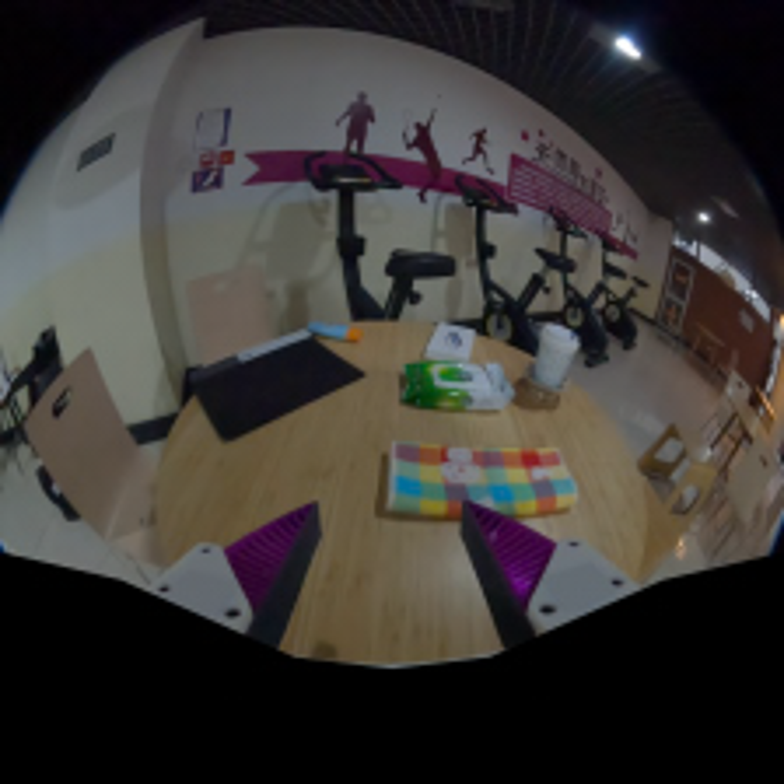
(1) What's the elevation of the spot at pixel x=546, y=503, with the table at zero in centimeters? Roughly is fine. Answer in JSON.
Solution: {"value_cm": 2}
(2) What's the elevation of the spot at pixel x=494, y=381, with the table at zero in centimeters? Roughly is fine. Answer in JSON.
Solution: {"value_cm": 5}
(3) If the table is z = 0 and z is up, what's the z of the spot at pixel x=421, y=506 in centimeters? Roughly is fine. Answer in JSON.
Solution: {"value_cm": 2}
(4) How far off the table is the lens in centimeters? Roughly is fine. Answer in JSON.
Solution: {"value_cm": 35}
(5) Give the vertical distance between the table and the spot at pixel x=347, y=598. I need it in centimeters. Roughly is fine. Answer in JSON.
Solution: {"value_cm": 0}
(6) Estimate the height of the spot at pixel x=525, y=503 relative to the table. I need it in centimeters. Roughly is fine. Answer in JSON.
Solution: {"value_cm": 2}
